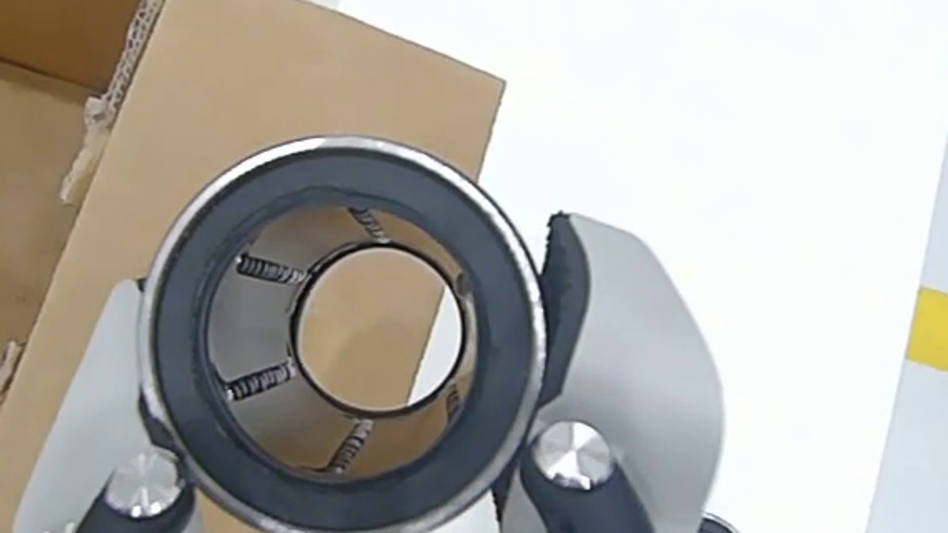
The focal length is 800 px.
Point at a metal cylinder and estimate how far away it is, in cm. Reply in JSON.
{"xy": [312, 460], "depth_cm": 10.1}
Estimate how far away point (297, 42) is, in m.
0.27
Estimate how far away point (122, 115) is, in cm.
26.3
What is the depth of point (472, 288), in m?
0.10
